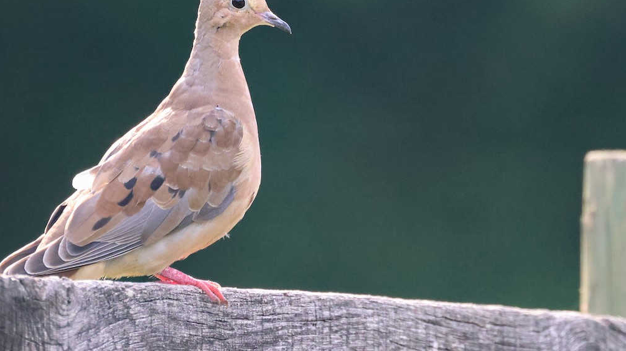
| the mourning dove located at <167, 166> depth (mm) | 708 |
